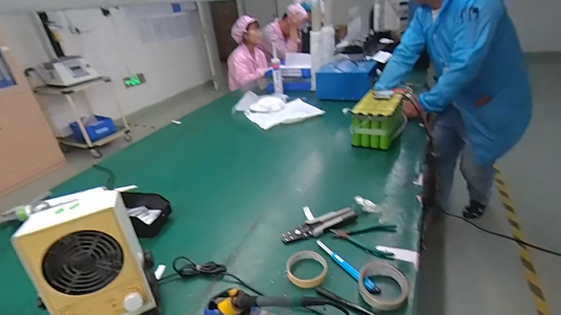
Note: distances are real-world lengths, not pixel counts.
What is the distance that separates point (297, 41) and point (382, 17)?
0.790m

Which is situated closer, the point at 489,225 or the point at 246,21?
the point at 489,225

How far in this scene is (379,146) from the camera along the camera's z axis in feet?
3.419

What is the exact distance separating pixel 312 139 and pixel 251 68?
4.069ft

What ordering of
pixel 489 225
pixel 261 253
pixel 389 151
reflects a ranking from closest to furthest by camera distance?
pixel 261 253 → pixel 389 151 → pixel 489 225

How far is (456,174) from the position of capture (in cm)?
153.5

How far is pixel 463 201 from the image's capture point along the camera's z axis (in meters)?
1.626

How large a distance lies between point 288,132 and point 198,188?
0.459 m

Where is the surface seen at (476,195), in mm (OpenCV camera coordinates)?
(1063, 207, 1609)

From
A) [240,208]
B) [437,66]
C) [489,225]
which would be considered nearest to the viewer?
[240,208]

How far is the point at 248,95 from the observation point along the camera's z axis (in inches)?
63.88

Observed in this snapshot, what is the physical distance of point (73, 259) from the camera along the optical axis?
1.566 ft

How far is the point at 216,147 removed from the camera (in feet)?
3.505

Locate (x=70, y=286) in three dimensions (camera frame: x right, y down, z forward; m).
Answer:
(-0.342, 0.209, 0.482)

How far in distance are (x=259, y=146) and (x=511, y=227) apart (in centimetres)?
155.8

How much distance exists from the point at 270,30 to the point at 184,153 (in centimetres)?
166.4

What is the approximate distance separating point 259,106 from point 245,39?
0.957m

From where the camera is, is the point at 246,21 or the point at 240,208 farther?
the point at 246,21

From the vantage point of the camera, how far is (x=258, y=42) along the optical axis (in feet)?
7.263

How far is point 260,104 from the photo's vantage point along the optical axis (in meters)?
1.421

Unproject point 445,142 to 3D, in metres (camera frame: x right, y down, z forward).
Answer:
(0.814, -0.074, 1.461)

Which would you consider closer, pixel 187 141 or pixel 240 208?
pixel 240 208

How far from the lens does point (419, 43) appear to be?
129.3 cm
